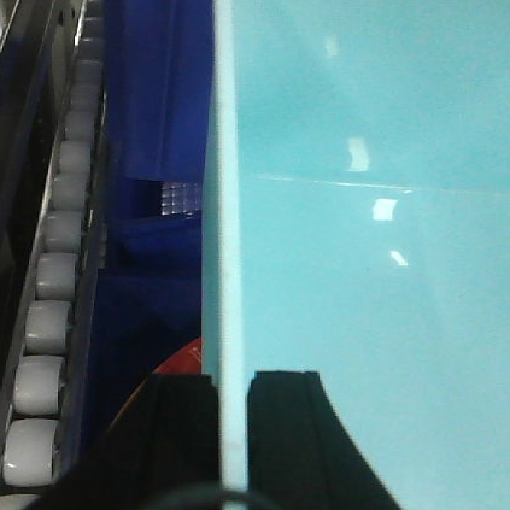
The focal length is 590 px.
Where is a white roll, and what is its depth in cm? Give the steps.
Pixel: (30, 445)
Endpoints: (5, 451), (53, 454)
Apparent span = sqrt((53 - 5)^2 + (454 - 451)^2) = 48 px
Actual span ≈ 2.5 cm
Distance = focal length * actual span / apparent span = 590 * 2.5 / 48 = 30.7 cm
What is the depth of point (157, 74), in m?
0.380
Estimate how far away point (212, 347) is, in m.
0.127
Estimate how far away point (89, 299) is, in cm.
39.0
